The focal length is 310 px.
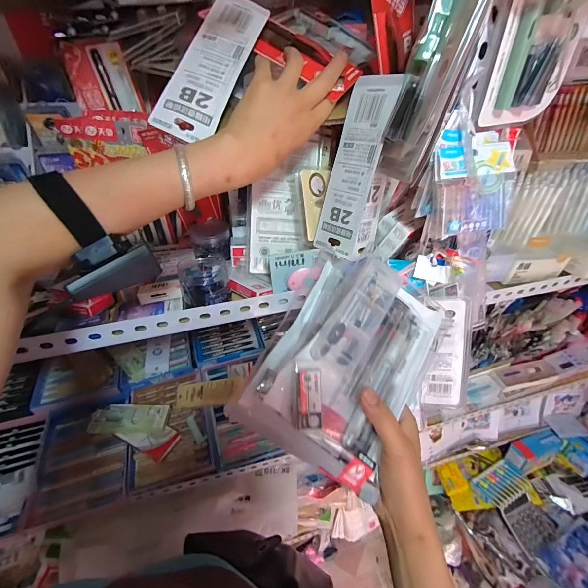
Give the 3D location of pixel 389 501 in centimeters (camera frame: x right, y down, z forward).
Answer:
(8.6, 18.8, 28.0)

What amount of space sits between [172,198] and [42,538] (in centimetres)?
90.1

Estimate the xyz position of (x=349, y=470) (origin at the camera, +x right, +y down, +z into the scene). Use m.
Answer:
(0.050, 0.156, 0.275)

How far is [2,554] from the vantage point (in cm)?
71.2

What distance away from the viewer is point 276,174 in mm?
421

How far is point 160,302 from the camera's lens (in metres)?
0.406

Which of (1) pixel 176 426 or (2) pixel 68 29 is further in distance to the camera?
(1) pixel 176 426

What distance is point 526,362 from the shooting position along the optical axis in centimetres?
88.7

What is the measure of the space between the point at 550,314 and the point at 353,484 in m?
0.851

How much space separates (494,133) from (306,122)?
19.9 cm

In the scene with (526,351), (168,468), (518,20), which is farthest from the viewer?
(526,351)

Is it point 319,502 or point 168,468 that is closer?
point 168,468

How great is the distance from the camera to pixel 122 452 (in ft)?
2.088

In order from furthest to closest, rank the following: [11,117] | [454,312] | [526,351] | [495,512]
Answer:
1. [495,512]
2. [526,351]
3. [11,117]
4. [454,312]

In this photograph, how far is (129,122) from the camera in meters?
0.399

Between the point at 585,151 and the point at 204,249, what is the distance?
0.791m

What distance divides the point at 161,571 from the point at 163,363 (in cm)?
56.8

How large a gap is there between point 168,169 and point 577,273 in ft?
2.150

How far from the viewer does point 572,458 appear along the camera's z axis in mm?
1024

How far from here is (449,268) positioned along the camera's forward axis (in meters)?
0.399

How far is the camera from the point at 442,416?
80.3 centimetres

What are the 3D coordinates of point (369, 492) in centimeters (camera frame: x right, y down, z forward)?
(6.9, 18.0, 28.0)

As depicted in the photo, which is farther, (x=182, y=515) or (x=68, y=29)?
(x=182, y=515)
